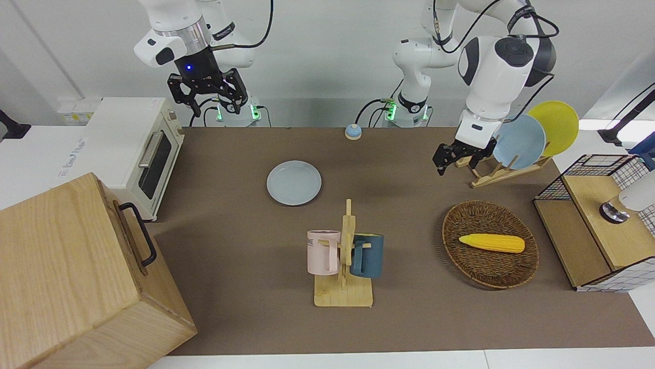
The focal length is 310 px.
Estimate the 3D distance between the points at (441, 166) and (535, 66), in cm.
28.3
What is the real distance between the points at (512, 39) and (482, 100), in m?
0.116
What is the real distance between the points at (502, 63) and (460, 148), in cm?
22.8
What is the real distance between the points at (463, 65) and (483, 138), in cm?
16.5
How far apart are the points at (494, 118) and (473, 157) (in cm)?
19.7
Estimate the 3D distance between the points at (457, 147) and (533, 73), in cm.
20.7
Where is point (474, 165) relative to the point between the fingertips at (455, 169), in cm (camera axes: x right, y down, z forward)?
4.6, -1.0, -1.1
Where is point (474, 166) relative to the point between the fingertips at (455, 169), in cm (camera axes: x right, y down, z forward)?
4.7, -0.9, -1.1
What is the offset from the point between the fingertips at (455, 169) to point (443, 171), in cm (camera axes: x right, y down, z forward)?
-4.2, 0.7, -2.9
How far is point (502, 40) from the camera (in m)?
0.573
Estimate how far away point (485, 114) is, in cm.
64.0
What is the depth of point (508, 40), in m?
0.572
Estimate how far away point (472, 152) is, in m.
0.775
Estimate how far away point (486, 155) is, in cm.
79.9
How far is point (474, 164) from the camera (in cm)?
82.5
